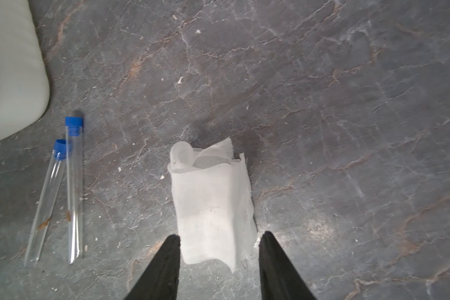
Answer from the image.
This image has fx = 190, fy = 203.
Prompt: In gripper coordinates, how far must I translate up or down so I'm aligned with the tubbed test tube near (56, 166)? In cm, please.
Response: You'd move 4.2cm down.

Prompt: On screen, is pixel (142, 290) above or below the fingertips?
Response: In the picture, pixel (142, 290) is below the fingertips.

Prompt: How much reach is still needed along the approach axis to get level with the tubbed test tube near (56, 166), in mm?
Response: I'd say 132mm.

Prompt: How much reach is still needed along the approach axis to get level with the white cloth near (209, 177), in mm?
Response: I'd say 58mm.

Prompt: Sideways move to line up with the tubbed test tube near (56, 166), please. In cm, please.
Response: Estimate: 20.0cm left.

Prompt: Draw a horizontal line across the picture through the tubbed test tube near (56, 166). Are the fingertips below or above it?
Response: The fingertips appear below the tubbed test tube near (56, 166) in the picture.

